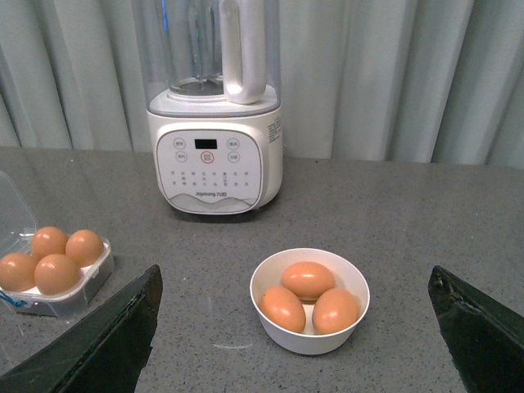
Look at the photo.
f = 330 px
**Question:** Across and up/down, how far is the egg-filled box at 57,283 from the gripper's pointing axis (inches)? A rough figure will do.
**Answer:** left 9 inches, down 7 inches

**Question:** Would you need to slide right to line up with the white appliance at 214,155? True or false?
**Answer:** false

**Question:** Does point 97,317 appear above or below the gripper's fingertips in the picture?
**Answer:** below

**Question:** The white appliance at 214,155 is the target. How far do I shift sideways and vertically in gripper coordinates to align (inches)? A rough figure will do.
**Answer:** left 3 inches, down 4 inches

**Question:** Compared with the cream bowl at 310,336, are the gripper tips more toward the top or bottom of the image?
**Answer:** top

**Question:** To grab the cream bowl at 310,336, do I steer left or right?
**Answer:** right

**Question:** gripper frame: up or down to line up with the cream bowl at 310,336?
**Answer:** down

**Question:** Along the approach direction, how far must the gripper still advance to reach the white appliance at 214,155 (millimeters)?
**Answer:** about 337 millimeters

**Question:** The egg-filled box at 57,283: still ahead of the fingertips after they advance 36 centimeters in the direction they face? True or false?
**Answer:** false

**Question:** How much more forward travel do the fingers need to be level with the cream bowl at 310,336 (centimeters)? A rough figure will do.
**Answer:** about 11 centimeters

